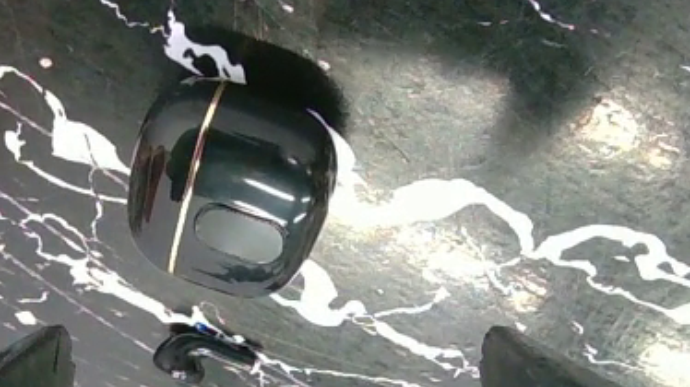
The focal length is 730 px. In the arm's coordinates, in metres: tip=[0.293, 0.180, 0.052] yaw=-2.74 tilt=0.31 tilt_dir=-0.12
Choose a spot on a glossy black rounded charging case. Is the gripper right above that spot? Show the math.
Glossy black rounded charging case: pixel (233, 170)
Going straight down, the gripper lands at: (299, 271)
Error right in the image ≈ -0.014 m
Error up in the image ≈ 0.026 m
Image right, in the arm's axes = (cos(yaw), sin(yaw)) = (cos(-2.74), sin(-2.74)) = (-0.920, -0.391)
Image up, in the arm's axes = (-sin(yaw), cos(yaw)) = (0.391, -0.920)
Move = error right × image right + error up × image up = -0.014 × (-0.920, -0.391) + 0.026 × (0.391, -0.920) = (0.023, -0.018) m
New position = tip + move = (0.293, 0.180) + (0.023, -0.018) = (0.316, 0.162) m
Distance to move = √(0.023² + (-0.018)²) = 0.029 m
Lined up (within 0.02 m)? 0.029 ≥ 0.02, so no
